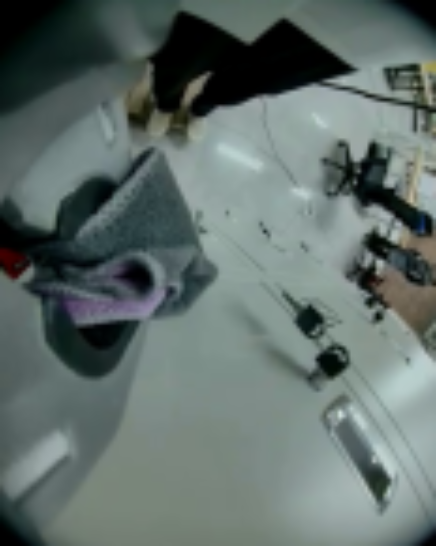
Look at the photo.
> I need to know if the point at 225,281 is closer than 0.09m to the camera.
no
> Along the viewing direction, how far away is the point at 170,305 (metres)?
0.117m
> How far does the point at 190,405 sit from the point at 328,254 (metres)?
2.492m
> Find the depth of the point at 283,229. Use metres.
1.350m
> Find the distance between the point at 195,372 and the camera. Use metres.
0.078m
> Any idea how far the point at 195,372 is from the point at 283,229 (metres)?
1.527m
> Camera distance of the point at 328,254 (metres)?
1.847m
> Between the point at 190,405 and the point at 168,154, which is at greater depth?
the point at 168,154
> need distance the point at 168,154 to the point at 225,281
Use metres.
1.005m
